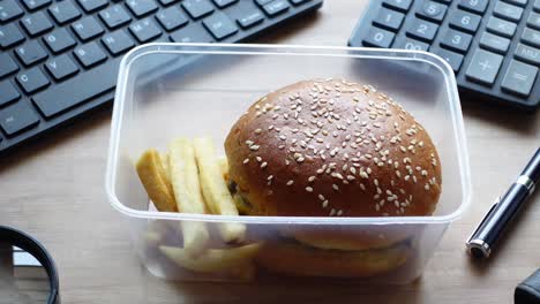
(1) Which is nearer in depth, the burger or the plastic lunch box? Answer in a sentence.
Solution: It's the burger.
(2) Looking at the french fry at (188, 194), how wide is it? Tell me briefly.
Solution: Just about 1.2 cm.
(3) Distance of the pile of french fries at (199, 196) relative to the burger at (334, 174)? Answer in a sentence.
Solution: They're about 6.3 cm apart.
